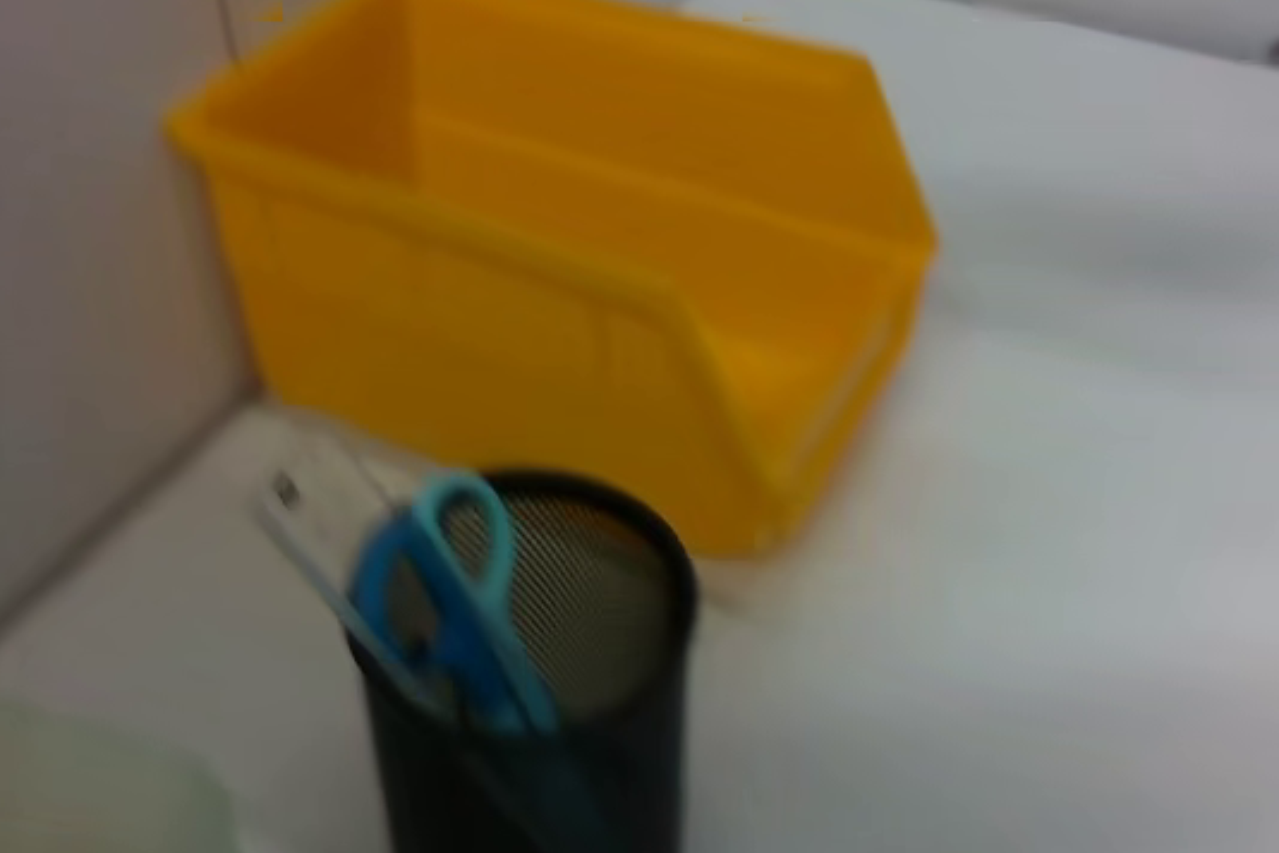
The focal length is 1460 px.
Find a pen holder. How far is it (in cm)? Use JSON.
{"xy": [530, 839], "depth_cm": 33.9}
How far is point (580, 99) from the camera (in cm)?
53.1
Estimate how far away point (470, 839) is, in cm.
34.4
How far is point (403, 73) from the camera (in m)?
0.558
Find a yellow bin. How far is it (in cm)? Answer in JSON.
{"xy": [633, 324], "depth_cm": 41.2}
